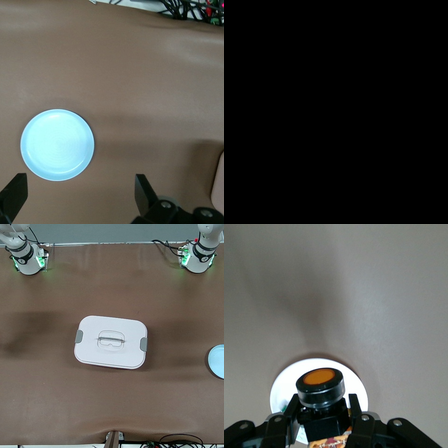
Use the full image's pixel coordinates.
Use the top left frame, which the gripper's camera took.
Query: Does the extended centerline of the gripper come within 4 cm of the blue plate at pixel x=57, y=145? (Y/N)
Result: N
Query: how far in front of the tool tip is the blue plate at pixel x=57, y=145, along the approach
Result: 0.314 m
